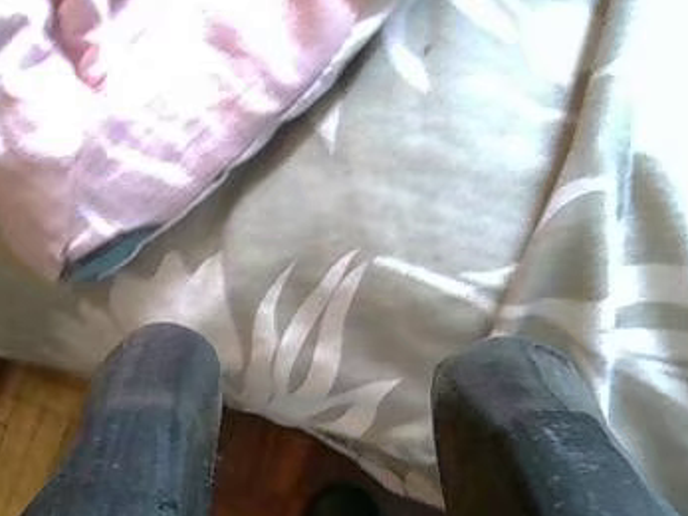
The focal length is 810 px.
Query: Need depth of pixel 546,270 from the camera. In mm, please.
Result: 268 millimetres
Query: What distance separates pixel 591,296 from the camera? In mm, please.
Result: 267 millimetres
Query: What's the length of the vector from pixel 546,270 to pixel 179,54? In mm, please.
Result: 137 millimetres
Query: Measure the straight-line distance from pixel 599,449 to pixel 591,296. In mm, please.
Result: 204 millimetres
